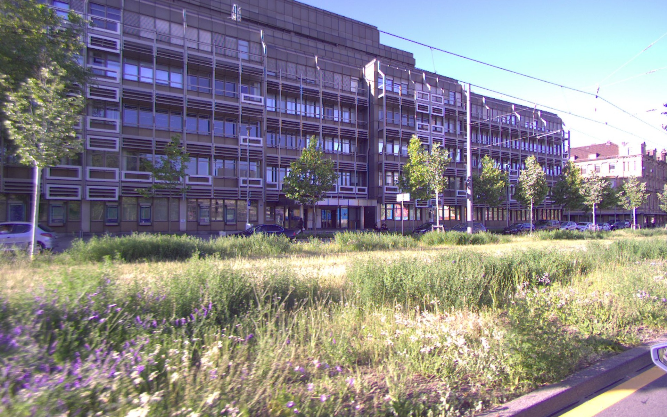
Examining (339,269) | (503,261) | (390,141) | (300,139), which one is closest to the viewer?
(503,261)

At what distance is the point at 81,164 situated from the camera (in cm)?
2784

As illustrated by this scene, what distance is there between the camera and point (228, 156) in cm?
3512

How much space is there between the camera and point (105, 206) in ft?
96.8

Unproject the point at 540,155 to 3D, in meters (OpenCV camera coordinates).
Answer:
(37.34, -9.80, 62.44)

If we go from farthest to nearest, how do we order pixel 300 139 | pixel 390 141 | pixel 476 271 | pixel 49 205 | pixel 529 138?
pixel 529 138 → pixel 390 141 → pixel 300 139 → pixel 49 205 → pixel 476 271

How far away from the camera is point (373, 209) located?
140 ft

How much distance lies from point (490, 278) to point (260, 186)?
104 ft

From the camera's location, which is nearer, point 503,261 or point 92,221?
point 503,261

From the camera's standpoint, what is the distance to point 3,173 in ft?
86.7

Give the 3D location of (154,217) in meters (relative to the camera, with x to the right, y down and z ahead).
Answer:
(-16.71, 0.53, 31.41)

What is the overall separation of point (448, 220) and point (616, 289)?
45020 mm

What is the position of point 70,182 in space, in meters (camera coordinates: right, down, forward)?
(-22.02, -2.26, 28.35)

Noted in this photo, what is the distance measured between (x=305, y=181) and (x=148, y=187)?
12.0 meters

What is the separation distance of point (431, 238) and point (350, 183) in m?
25.1

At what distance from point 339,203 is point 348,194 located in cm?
416

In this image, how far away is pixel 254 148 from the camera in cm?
3574

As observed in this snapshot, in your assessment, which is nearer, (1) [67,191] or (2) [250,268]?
(2) [250,268]

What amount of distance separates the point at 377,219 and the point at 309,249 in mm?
30155

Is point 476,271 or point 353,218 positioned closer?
point 476,271

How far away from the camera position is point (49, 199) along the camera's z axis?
89.9 ft

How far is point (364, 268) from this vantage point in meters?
5.96

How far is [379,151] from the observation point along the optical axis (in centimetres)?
4340
